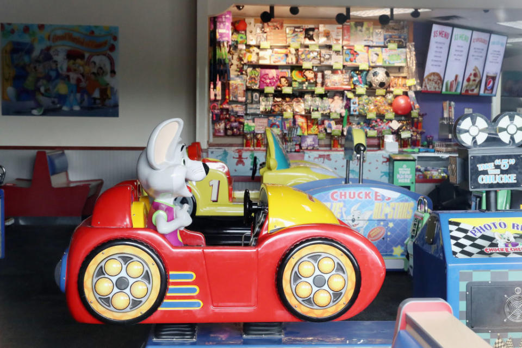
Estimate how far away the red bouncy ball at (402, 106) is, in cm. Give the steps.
Endpoints: (391, 105), (412, 105)
Actual size ≈ 27.2 cm
Apparent size = 412 − 391 = 21 px
Focal length ≈ 520 px
Depth = focal length × actual size ÷ apparent size = 520 × 27.2 ÷ 21 = 673.5 cm
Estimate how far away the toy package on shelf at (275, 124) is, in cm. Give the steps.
Endpoints: (278, 116), (278, 134)
Actual size ≈ 24.6 cm
Apparent size = 134 − 116 = 18 px
Depth = focal length × actual size ÷ apparent size = 520 × 24.6 ÷ 18 = 710.7 cm
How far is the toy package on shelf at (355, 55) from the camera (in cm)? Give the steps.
Endpoints: (342, 55), (368, 55)
Actual size ≈ 33.7 cm
Apparent size = 368 − 342 = 26 px
Depth = focal length × actual size ÷ apparent size = 520 × 33.7 ÷ 26 = 674.0 cm
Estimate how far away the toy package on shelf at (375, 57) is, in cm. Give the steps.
Endpoints: (374, 47), (374, 66)
Actual size ≈ 25.4 cm
Apparent size = 66 − 47 = 19 px
Depth = focal length × actual size ÷ apparent size = 520 × 25.4 ÷ 19 = 695.2 cm
